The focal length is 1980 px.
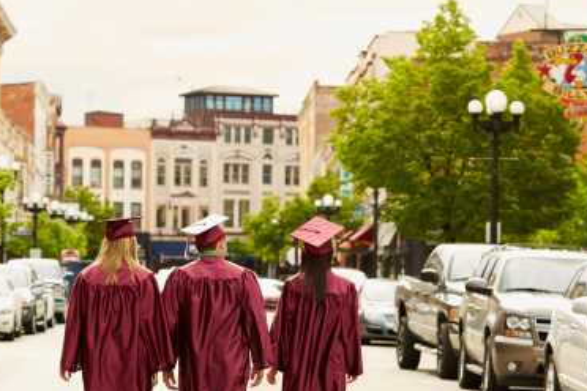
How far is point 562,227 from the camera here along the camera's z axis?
79.0m

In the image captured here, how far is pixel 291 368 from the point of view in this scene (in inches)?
490

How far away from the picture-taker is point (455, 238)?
57.4 meters

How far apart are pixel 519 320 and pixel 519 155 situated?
117 ft

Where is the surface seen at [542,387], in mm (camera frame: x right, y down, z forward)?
(3076, 2374, 24515)

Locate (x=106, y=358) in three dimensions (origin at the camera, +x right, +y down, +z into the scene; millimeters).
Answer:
(-1156, 1009, 12168)

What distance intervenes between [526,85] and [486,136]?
452 centimetres

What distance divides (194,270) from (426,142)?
44419 millimetres

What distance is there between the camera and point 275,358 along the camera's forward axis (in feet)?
40.6

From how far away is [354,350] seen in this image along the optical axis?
12.6m

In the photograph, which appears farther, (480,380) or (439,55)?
(439,55)

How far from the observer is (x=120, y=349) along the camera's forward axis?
12.2 metres

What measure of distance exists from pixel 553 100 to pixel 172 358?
48.6 m

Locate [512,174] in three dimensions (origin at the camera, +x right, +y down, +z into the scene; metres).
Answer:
(6.43, -0.62, 58.52)

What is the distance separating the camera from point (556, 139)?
60514mm

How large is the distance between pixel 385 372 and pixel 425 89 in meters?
27.1

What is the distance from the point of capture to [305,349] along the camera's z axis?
40.8 ft

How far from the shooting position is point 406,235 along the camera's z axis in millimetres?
57225

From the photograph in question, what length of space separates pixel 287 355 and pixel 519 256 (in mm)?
12902
